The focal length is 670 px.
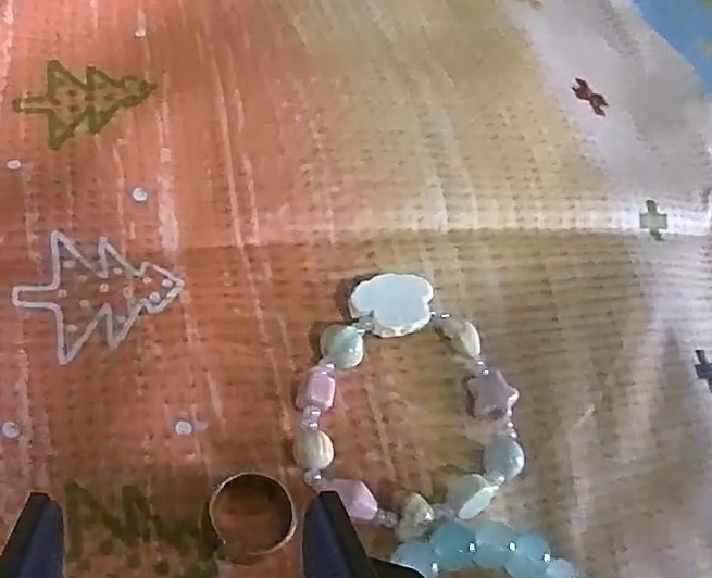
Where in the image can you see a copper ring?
(252, 518)

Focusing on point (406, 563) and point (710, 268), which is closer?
point (406, 563)

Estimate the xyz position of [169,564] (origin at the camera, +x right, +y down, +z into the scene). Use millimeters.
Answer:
(-38, 58, 128)

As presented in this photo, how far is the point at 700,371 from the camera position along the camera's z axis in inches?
8.12

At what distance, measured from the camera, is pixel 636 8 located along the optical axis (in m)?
0.319

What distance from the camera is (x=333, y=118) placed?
0.672 ft

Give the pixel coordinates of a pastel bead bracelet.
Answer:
(410,410)

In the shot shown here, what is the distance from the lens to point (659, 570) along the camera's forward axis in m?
0.168

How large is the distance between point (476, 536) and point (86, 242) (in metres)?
0.122

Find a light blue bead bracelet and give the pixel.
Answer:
(519, 573)

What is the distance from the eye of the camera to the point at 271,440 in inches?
5.92

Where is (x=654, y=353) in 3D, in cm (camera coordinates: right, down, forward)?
(9.9, 1.8, 20.2)

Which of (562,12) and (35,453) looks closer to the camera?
(35,453)

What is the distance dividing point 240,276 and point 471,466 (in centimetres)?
7.6

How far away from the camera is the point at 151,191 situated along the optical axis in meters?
0.173

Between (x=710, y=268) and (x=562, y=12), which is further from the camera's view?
(x=562, y=12)

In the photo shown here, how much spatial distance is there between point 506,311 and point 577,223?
50 mm

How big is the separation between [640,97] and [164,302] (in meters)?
0.226

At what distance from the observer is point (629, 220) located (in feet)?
0.742

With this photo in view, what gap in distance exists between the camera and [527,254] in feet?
0.663
